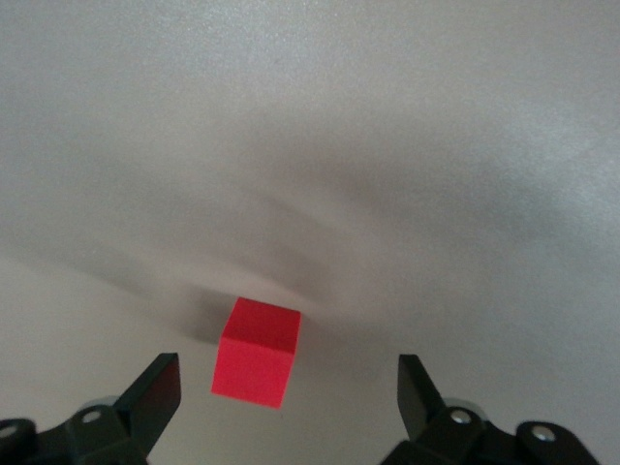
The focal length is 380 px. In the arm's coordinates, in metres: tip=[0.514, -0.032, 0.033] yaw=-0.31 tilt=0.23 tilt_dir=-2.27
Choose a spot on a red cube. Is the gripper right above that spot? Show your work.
Red cube: at (257, 348)
Spot straight below the gripper: (289, 378)
Offset right in the picture: about -0.012 m
Offset up in the picture: about 0.016 m
Picture right, in the arm's axes = (cos(yaw), sin(yaw)) = (cos(-0.31), sin(-0.31)) = (0.952, -0.305)
Picture up, in the arm's axes = (-sin(yaw), cos(yaw)) = (0.305, 0.952)
Move = offset right * picture right + offset up * picture up = -0.012 * (0.952, -0.305) + 0.016 * (0.305, 0.952) = (-0.007, 0.019) m
Target = tip + move = (0.514, -0.032) + (-0.007, 0.019) = (0.507, -0.013) m
Length of the move = sqrt((-0.007)^2 + 0.019^2) = 0.02025 m
Lined up (within 0.02 m)? 0.02025 >= 0.02, so no
